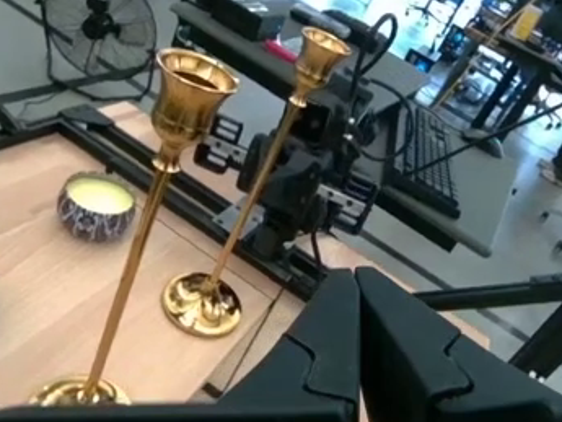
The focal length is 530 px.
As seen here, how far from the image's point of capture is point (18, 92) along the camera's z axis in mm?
2515

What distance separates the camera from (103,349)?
284mm

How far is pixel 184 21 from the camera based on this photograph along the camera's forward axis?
43.24 inches

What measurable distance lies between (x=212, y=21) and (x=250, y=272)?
603mm

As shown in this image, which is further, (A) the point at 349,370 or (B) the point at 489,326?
(B) the point at 489,326

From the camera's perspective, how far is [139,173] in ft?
2.607

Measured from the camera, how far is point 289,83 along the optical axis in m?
1.013

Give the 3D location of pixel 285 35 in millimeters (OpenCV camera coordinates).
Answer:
(12, -399, 1183)

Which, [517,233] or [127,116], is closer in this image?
[127,116]

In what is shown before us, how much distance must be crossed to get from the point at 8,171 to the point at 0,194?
51 mm

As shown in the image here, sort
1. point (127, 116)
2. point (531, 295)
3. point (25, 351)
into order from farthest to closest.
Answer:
1. point (127, 116)
2. point (531, 295)
3. point (25, 351)

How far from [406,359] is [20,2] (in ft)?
12.469

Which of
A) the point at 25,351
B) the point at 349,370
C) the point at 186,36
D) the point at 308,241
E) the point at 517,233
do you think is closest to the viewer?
the point at 349,370

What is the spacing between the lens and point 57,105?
8.401 feet

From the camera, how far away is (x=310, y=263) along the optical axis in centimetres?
77.2

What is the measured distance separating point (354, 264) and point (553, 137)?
4358mm

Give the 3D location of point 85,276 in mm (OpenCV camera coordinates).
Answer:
(-153, 51, 419)

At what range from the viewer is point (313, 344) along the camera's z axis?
0.236 ft

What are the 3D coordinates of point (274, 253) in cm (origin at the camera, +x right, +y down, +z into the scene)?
(-0.9, 5.9, 74.2)

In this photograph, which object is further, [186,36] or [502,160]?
[502,160]

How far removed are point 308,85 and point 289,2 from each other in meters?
0.925

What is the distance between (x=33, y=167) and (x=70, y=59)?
7.565 feet

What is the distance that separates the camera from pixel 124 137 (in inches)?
33.36
